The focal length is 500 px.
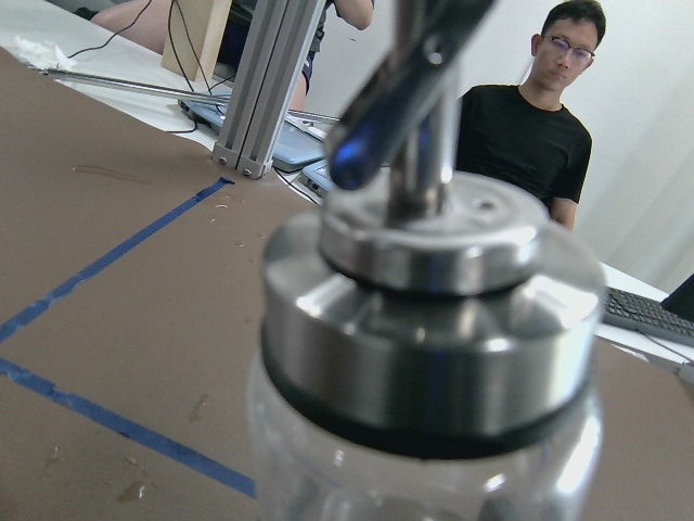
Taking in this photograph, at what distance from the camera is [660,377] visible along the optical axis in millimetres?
617

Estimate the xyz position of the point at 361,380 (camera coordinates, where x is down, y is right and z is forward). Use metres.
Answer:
(0.048, 0.005, 0.199)

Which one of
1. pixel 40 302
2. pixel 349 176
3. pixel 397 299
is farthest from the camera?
pixel 40 302

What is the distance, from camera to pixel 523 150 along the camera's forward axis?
1.601m

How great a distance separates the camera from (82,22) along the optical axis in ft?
4.129

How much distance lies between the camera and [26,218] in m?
0.395

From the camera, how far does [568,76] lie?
1.532 meters

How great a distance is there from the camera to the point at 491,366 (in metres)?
0.203

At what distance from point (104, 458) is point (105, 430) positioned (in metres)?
0.018

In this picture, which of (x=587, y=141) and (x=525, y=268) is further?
(x=587, y=141)

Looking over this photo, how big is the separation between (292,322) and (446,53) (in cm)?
12.1

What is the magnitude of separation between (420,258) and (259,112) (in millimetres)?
431

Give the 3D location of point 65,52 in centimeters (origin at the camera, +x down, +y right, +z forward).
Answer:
(-41.8, -57.3, 101.3)

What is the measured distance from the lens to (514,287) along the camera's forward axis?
0.218m

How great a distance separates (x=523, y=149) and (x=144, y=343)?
1.499m

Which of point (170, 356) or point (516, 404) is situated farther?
point (170, 356)

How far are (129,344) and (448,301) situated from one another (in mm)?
228

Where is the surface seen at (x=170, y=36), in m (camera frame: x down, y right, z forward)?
(-0.512, -0.408, 1.152)

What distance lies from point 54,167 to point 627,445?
59.4cm

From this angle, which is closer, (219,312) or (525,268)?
(525,268)

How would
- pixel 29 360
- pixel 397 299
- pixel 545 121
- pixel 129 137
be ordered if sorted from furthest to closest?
1. pixel 545 121
2. pixel 129 137
3. pixel 29 360
4. pixel 397 299

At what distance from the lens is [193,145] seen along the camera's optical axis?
63.1 centimetres

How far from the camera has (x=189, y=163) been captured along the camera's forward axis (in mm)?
589
